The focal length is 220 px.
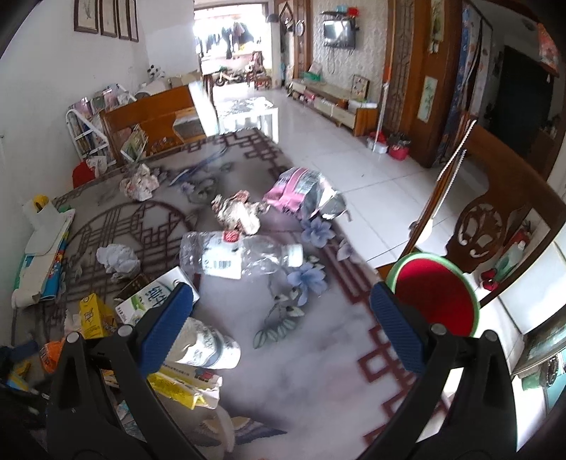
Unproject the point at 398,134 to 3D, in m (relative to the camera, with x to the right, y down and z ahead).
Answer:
(1.242, -0.928, 1.932)

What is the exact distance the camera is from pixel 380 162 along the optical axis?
194.6cm

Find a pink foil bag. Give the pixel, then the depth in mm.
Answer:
(300, 195), 345 mm

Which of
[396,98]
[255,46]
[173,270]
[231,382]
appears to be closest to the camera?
[231,382]

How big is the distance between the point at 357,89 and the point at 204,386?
10.300 feet

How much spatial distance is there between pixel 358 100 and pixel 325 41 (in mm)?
1321

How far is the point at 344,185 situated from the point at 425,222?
1144 mm

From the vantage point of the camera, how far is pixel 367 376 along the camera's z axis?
7.84 inches

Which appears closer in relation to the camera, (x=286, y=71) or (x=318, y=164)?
(x=318, y=164)

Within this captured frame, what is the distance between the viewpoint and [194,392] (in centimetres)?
14.8

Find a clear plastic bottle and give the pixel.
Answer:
[240, 256]

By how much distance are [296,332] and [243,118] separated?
6.327 feet

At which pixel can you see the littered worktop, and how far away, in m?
(318, 371), 0.212 m

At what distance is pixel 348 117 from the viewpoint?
2319 mm

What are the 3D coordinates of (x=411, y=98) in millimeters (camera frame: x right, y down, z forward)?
(1325, -1264, 1667)

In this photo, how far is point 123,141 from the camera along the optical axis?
57.2cm

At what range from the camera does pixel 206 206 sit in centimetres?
41.8

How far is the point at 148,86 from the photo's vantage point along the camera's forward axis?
5.761ft

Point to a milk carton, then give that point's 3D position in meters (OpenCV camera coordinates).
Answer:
[152, 297], at (-0.163, 0.095, 0.229)

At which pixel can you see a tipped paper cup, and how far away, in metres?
(203, 348), 0.174 metres

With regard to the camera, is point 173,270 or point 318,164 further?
point 318,164

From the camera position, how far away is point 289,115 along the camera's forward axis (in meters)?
2.878
